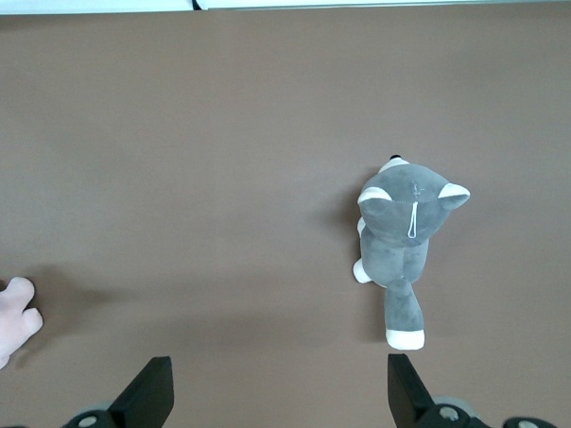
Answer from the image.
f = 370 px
I want a half-size crop that excludes the ear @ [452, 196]. Which half do I discard, left or right?
right

Gripper's leading side when heading for the toy, camera view: left or right?
right

